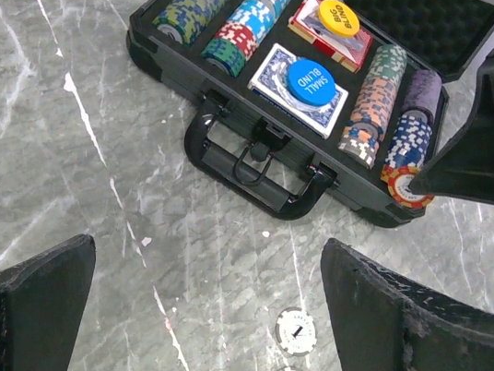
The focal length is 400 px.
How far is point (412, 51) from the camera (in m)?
0.490
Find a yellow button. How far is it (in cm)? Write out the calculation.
Position in the image: (338, 17)
Edges: (321, 1), (355, 34)
Apparent span = √((355 − 321)² + (34 − 1)²) = 47 px
Physical span ≈ 5.0 cm
Depth = focal length × physical span / apparent span = 400 × 5.0 / 47 = 42.6 cm
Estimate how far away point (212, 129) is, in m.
0.399
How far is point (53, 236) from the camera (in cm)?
30.9
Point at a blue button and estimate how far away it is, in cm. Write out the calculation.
Position in the image: (311, 80)
Edges: (289, 67), (332, 99)
Apparent span = √((332 − 289)² + (99 − 67)²) = 54 px
Physical span ≈ 5.0 cm
Depth = focal length × physical span / apparent span = 400 × 5.0 / 54 = 37.0 cm
